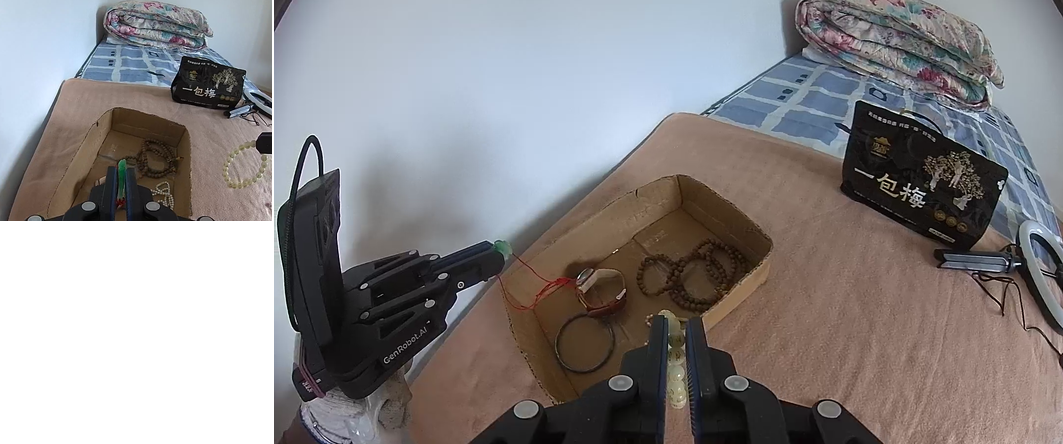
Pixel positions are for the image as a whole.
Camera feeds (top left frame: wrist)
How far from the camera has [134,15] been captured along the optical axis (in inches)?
38.80

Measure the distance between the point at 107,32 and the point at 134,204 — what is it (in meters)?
1.244

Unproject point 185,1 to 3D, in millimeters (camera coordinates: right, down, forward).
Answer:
(474, -1018, 1334)

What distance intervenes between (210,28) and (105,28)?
70.6 centimetres

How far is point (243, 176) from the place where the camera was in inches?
12.77

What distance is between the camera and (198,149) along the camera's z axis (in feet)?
1.259

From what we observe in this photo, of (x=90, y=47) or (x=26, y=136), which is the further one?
(x=90, y=47)

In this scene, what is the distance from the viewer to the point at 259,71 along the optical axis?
172.1 centimetres

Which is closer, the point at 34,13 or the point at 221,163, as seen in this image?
the point at 34,13

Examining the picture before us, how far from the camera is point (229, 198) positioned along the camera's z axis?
0.277 m

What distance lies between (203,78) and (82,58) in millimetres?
536

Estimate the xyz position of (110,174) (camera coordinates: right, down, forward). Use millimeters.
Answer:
(-15, 39, 101)

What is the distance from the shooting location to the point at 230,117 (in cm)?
51.0

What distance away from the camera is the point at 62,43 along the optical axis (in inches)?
18.52

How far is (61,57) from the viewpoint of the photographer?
0.485 metres

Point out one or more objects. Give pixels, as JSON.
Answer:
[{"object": "green jade pendant", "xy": [120, 169]}, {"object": "pale yellow-green bead bracelet", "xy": [245, 164]}]

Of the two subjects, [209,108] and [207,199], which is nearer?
[207,199]

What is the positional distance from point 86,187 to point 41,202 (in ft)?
0.268
